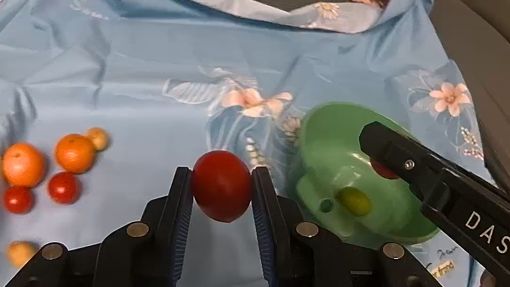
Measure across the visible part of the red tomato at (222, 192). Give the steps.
Physical size ~ 3.0 cm
Edge pixels: (222, 150), (222, 222)
Apparent size = 222 - 150 = 72 px
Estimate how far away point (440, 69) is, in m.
0.615
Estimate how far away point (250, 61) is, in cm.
51.8
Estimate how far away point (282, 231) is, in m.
0.078
